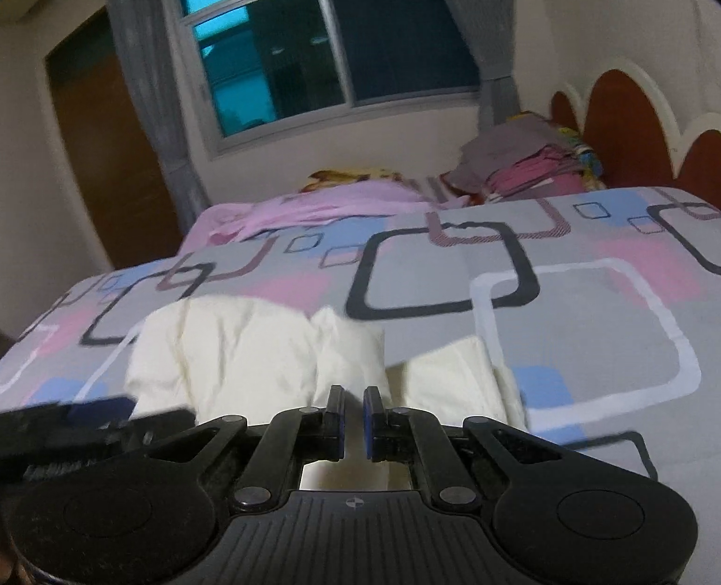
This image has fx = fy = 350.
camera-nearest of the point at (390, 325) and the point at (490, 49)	The point at (390, 325)
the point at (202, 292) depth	587 mm
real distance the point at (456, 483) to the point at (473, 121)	2035 mm
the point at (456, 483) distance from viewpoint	59 mm
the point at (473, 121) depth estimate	1722 mm
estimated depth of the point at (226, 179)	1959 mm
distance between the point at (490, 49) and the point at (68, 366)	2120 mm
